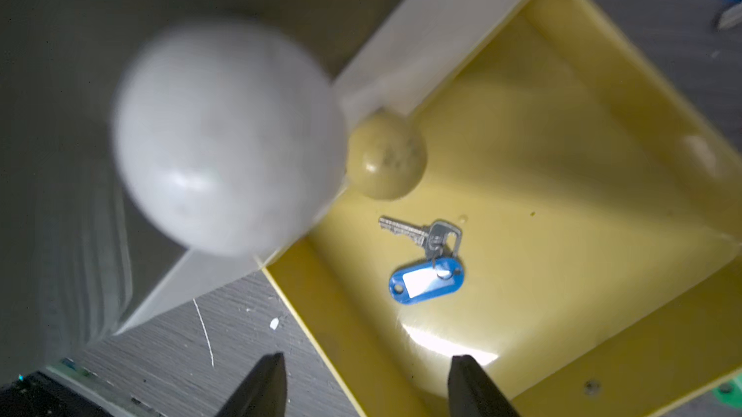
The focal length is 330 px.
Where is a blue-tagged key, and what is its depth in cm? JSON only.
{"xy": [427, 280], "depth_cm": 21.4}
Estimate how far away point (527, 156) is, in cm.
19.7
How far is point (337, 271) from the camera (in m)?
0.237
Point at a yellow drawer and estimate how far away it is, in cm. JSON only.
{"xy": [648, 272], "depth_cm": 18.0}
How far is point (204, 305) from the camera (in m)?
0.281
